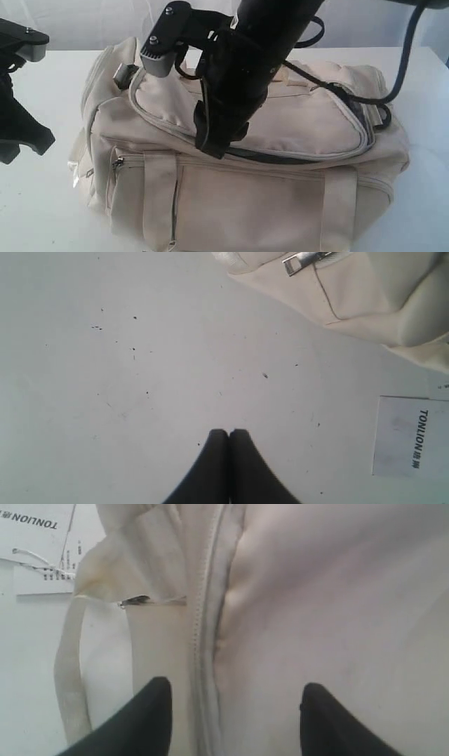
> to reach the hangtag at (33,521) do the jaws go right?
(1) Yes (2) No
(2)
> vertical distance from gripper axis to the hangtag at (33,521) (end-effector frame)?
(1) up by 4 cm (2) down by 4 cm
(1)
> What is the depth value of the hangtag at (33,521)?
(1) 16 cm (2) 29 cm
(2)
